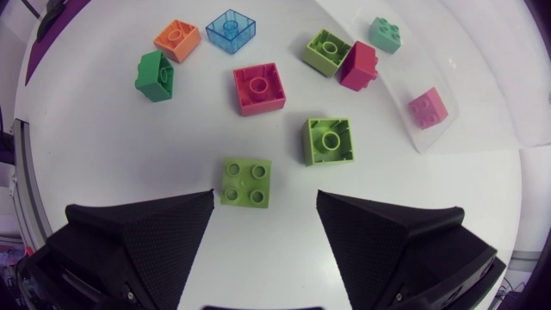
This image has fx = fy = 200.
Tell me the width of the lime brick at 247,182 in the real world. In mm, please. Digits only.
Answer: 31
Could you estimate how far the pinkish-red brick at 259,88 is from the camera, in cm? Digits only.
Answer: 14.2
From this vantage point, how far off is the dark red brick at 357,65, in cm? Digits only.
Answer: 13.2
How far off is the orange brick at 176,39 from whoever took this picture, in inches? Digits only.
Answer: 5.5
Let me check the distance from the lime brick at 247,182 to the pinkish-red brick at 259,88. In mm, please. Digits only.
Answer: 69
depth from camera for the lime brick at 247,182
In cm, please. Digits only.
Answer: 12.5
